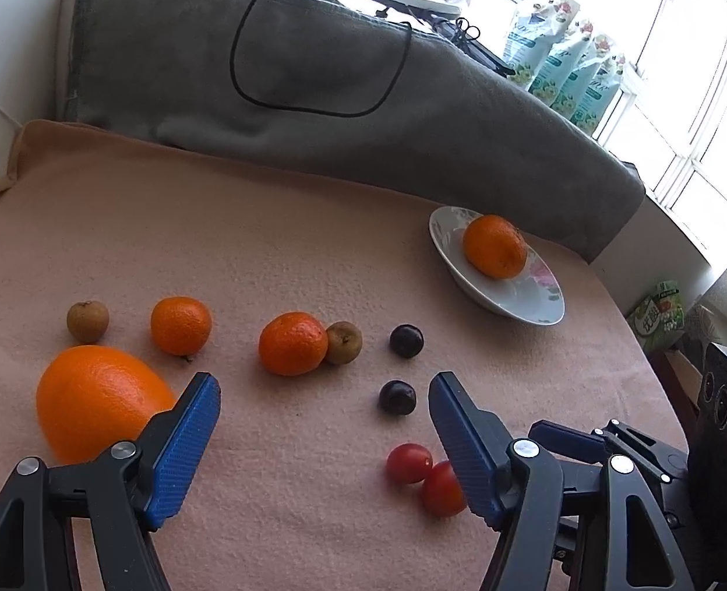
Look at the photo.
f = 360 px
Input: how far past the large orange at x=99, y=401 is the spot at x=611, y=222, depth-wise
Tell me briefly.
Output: Depth difference is 400 mm.
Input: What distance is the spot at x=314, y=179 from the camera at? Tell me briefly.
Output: Maybe 374 mm.
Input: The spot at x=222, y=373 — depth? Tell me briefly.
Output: The spot at x=222, y=373 sits about 196 mm away.
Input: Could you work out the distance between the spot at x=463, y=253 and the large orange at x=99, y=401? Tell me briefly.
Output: Just about 362 mm.
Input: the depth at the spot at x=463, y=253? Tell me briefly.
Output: It's roughly 386 mm from the lens.
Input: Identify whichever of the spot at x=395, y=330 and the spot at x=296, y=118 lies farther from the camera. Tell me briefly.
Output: It would be the spot at x=296, y=118.
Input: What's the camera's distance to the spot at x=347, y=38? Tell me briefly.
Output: Around 266 mm.
